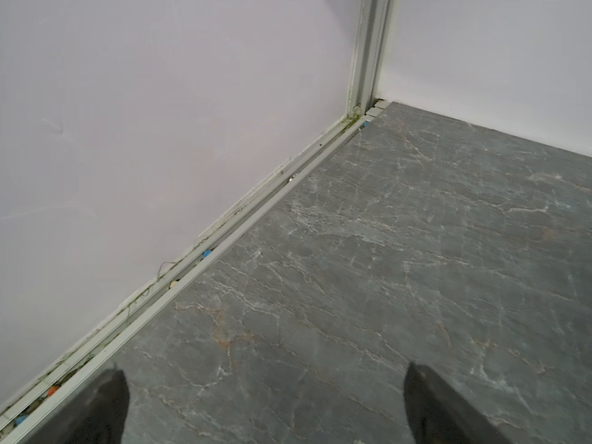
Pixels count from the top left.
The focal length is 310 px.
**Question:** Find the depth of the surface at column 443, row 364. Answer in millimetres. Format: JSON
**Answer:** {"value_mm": 229}

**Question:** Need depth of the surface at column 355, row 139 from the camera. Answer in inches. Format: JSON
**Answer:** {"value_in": 16.6}

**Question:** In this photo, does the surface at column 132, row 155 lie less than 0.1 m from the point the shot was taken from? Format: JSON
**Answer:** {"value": false}

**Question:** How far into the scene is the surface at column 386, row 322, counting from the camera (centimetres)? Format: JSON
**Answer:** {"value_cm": 24.8}

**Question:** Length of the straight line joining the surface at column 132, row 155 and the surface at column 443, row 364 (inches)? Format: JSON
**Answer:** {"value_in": 10.9}

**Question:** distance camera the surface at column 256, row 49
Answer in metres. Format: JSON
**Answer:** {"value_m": 0.309}

